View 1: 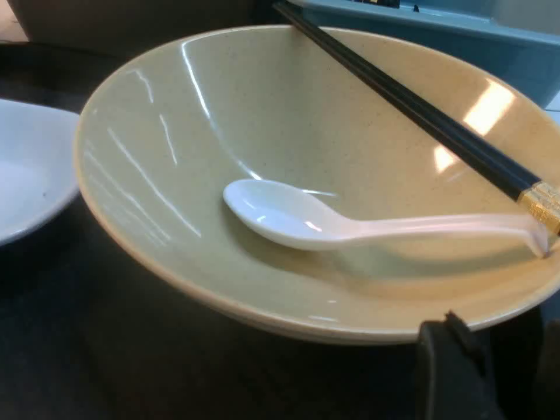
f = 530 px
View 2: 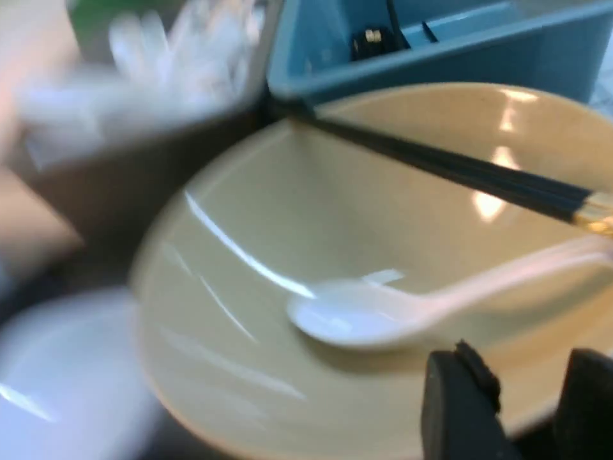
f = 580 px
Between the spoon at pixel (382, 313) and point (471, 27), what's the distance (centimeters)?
about 35.7cm
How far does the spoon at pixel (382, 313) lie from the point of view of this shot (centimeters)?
about 30.8cm
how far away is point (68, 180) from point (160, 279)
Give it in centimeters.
about 15.3cm
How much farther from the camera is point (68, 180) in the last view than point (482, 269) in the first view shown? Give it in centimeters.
18.0cm
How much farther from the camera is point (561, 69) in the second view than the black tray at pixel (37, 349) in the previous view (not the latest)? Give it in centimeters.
10.9cm
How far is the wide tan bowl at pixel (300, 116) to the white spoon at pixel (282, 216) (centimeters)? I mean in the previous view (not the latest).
about 7.4cm
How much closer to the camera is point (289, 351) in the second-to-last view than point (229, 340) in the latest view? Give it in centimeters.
4.8cm
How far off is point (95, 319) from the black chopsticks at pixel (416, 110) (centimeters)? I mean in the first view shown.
about 18.5cm
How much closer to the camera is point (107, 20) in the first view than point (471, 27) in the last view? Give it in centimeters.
15.1cm
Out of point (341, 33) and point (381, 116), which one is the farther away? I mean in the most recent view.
point (341, 33)
